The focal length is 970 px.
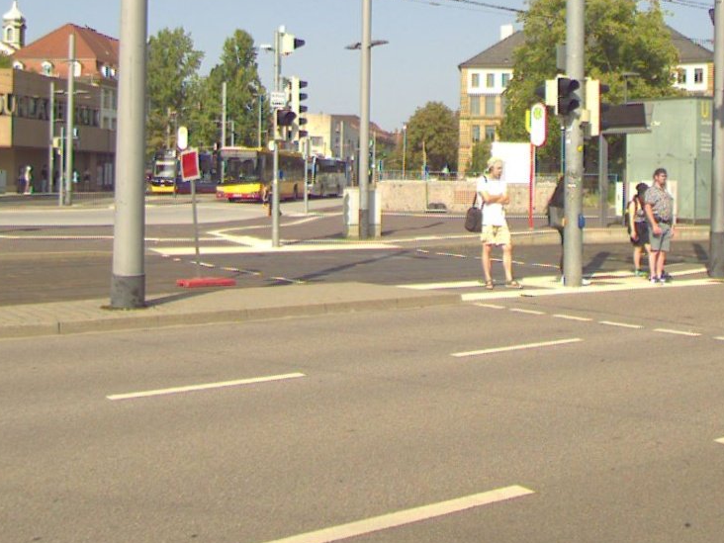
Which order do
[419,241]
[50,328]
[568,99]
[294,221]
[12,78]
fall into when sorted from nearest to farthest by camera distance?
[50,328], [568,99], [419,241], [294,221], [12,78]

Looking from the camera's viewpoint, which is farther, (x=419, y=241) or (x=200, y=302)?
(x=419, y=241)

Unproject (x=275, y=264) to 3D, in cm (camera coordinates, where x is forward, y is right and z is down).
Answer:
(1659, -147, -13)

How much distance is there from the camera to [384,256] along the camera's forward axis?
1851cm

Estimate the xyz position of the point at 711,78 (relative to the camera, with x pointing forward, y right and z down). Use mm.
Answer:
(15794, 5747, -3049)

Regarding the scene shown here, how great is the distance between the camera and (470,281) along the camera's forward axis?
1393 cm

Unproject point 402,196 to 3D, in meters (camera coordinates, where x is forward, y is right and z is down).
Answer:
(44.33, 1.80, -3.31)

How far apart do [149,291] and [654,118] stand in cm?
2567

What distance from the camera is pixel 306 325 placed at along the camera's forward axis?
933 cm

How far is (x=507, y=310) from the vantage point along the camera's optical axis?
418 inches

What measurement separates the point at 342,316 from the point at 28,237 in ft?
38.8

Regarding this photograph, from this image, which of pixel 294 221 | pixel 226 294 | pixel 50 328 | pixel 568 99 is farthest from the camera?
pixel 294 221

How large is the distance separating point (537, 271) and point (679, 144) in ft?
62.5

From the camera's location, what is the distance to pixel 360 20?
2433 centimetres

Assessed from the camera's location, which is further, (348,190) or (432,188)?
(432,188)

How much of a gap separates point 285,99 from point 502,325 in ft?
43.2

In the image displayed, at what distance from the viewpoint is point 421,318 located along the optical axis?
9.82 metres

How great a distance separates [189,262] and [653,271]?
7562mm

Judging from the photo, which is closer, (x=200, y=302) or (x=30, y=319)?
(x=30, y=319)

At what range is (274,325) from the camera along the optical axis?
9581 millimetres

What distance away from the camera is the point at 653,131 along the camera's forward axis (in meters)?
33.4

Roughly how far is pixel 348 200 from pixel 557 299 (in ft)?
45.7

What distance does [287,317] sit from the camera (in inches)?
385
